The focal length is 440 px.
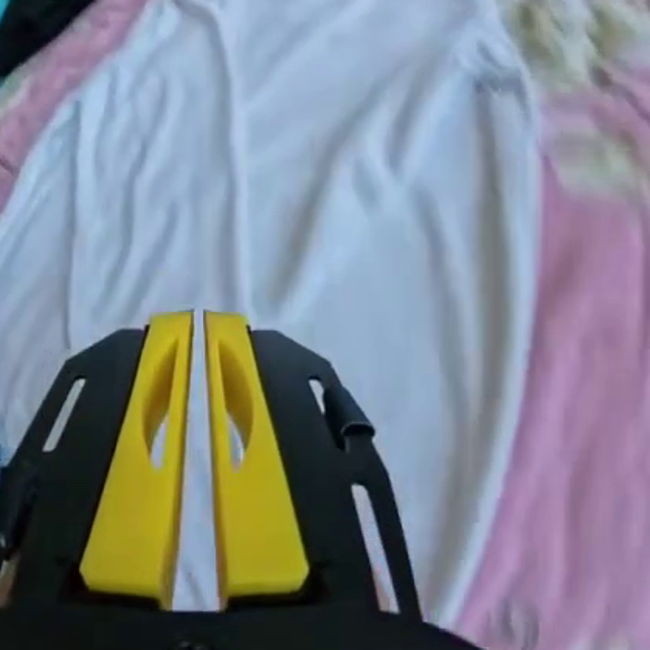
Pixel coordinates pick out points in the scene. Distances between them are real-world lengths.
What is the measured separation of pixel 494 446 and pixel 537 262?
0.309 feet

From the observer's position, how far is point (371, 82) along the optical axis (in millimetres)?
298

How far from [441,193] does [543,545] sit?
18.8 centimetres

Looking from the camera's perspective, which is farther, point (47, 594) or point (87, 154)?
point (87, 154)

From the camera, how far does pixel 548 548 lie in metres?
0.180

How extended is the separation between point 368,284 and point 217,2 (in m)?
0.379

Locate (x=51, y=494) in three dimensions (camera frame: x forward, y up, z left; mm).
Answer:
(59, -29, 44)

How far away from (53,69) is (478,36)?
558 millimetres

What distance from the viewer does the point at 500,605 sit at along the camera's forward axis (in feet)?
0.578

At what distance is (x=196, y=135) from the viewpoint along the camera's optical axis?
317mm

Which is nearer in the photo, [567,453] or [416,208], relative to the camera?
[567,453]

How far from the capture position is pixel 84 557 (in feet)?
0.175

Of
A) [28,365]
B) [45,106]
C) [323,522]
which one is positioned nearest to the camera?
[323,522]

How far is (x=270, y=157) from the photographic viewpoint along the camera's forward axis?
28.9cm

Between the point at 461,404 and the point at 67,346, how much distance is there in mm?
272

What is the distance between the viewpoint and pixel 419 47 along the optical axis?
30.0cm

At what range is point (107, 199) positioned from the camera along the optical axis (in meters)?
0.322

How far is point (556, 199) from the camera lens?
0.751 ft

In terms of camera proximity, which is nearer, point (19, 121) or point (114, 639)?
point (114, 639)

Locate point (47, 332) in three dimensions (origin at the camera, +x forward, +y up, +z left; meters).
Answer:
(0.303, -0.007, 0.223)

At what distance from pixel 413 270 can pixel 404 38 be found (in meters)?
0.207

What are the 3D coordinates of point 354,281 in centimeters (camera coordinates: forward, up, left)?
(24.5, 2.4, -1.7)

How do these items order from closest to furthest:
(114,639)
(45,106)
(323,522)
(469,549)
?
(114,639)
(323,522)
(469,549)
(45,106)
